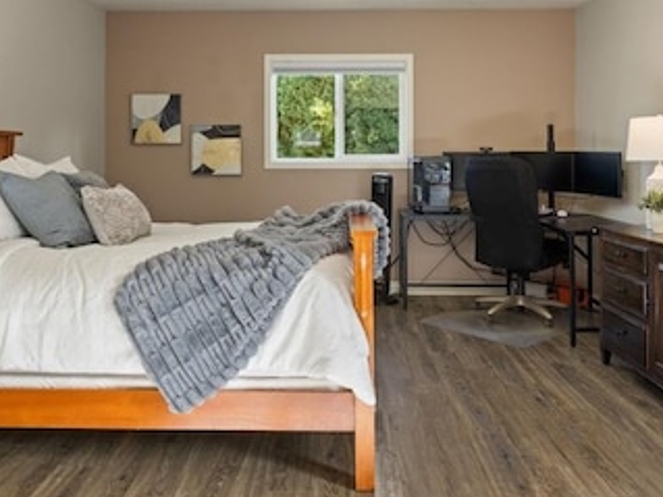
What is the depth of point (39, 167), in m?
3.083
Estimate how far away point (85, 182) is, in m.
3.199
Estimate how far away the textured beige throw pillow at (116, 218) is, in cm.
288.3
